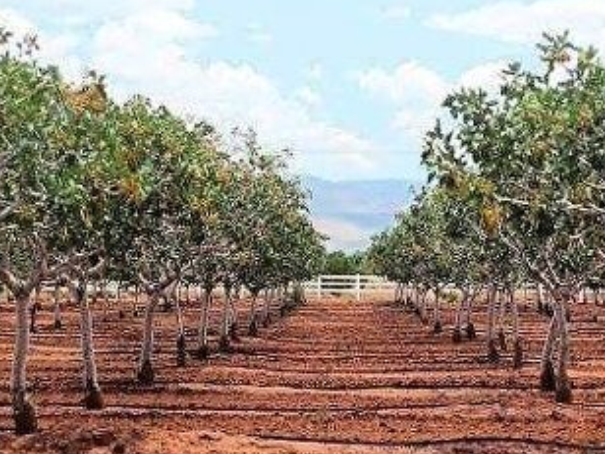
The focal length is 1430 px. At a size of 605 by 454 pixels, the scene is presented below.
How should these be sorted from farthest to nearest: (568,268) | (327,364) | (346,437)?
(327,364) > (568,268) > (346,437)

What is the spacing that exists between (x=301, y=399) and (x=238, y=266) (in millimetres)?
18319

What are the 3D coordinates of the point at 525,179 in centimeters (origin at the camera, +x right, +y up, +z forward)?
(428, 90, 2717)

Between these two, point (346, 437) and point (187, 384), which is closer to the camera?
point (346, 437)

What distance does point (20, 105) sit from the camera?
84.8 ft

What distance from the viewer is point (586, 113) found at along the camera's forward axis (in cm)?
2381

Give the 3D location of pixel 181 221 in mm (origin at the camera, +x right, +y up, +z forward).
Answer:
(-3208, 168, 38439)

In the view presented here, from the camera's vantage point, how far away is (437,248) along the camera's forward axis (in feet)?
204

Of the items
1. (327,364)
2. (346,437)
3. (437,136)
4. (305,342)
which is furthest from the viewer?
(305,342)

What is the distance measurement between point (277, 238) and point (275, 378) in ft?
46.3

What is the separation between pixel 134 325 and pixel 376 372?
30.4 metres

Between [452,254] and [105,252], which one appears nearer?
[105,252]

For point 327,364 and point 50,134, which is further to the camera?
point 327,364

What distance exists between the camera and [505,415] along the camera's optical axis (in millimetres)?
35854

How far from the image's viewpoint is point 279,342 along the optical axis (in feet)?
216

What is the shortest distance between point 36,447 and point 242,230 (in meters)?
22.4

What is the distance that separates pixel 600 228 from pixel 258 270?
33.0 m

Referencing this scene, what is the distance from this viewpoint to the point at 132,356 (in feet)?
184

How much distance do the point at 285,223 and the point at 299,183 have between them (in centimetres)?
838

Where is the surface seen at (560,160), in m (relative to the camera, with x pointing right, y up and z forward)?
(4.56, 1.18, 24.95)

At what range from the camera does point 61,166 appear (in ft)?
94.0

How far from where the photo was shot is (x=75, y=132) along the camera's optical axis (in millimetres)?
30464

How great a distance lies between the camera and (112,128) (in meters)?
32.1
